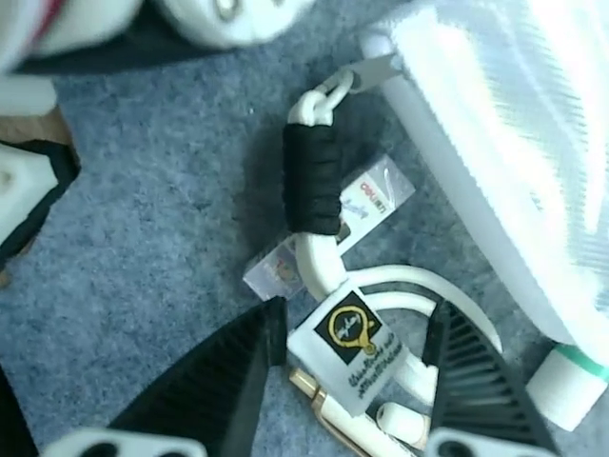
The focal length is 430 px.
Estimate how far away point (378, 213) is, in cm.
13.8
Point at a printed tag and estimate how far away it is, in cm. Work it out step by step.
Pixel: (343, 343)
Edge pixels: (319, 381), (381, 320)
Apparent size = √((381 − 319)² + (381 − 320)²) = 87 px
Real size ≈ 2.4 cm
Depth = focal length × real size ÷ apparent size = 430 × 2.4 ÷ 87 = 11.9 cm
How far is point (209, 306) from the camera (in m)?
0.156
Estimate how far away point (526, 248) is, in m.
0.119
